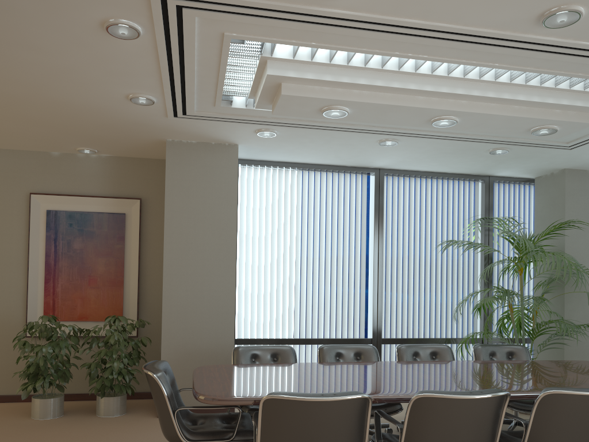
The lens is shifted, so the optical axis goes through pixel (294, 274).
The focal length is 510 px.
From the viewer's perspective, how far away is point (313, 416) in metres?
2.80

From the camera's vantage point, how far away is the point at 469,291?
23.2 feet

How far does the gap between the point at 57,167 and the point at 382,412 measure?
5.02 m

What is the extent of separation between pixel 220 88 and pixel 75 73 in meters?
1.10

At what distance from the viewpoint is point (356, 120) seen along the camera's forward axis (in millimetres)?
4272

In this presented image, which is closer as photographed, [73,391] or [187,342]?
[187,342]

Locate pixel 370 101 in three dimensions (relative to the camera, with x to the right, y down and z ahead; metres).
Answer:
(0.57, -1.32, 3.85)

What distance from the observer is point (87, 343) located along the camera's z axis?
5708 millimetres

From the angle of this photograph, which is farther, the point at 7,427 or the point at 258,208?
the point at 258,208

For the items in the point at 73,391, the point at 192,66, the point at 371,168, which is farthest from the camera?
the point at 371,168

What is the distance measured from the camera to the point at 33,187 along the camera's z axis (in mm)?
6168

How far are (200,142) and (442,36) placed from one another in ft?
10.4

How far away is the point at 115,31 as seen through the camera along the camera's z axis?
3.15m

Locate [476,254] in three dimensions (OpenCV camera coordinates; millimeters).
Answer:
(2561, -294, 7135)

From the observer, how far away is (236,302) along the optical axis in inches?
256

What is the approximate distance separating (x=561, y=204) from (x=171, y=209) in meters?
4.95

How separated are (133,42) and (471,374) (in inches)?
140

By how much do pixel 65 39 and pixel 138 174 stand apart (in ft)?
10.3

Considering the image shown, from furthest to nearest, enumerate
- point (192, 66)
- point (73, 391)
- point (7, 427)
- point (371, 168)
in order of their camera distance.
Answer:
1. point (371, 168)
2. point (73, 391)
3. point (7, 427)
4. point (192, 66)

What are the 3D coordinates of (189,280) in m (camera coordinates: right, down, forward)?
(-1.16, 0.06, 5.60)

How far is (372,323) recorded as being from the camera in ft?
22.0

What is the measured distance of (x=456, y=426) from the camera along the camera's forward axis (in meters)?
2.95

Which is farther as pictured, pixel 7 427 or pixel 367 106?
pixel 7 427
